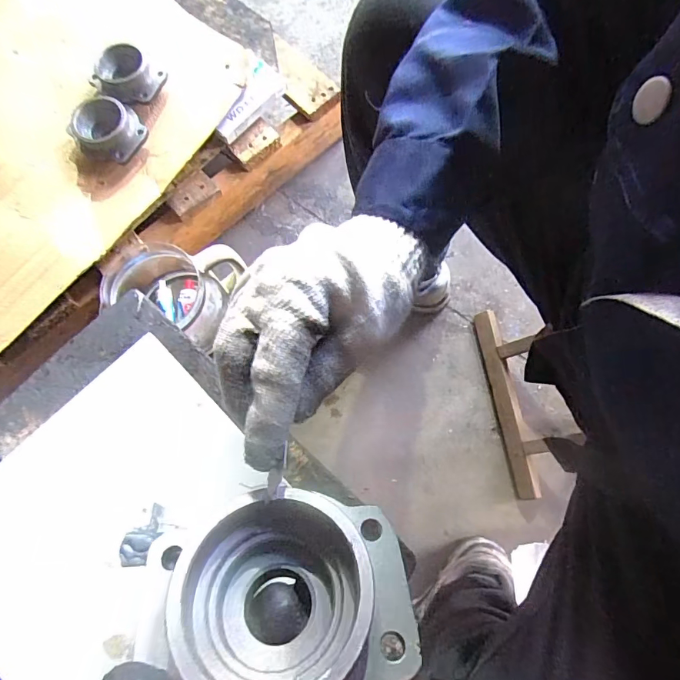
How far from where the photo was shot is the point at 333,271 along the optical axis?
19.8 centimetres

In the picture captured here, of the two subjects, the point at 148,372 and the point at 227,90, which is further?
the point at 227,90

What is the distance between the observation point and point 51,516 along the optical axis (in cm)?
42.8

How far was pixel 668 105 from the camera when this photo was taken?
0.510ft

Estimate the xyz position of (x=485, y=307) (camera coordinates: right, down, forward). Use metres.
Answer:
(0.263, -0.059, 0.778)

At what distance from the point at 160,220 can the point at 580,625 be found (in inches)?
29.14

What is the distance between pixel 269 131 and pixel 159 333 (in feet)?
1.514

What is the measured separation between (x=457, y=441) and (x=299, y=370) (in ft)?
1.877

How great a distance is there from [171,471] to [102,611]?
13.7 centimetres

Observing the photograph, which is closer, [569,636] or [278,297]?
[278,297]

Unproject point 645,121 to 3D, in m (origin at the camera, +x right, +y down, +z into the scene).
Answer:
(0.116, -0.083, 0.163)

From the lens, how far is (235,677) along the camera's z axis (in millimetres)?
172

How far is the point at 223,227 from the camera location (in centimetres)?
82.2

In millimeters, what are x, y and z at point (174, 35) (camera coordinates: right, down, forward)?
(-301, -554, 779)

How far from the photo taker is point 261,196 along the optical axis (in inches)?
33.16

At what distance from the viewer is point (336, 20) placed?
3.300ft

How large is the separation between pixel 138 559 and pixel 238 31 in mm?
899

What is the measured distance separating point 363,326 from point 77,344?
0.412 m

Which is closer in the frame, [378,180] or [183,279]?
[378,180]

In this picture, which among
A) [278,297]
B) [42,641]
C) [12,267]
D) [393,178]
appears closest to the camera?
[278,297]

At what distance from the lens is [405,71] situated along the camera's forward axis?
0.261 metres

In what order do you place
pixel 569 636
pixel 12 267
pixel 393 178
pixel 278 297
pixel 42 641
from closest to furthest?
pixel 278 297, pixel 393 178, pixel 569 636, pixel 42 641, pixel 12 267

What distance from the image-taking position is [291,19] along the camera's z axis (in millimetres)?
1023
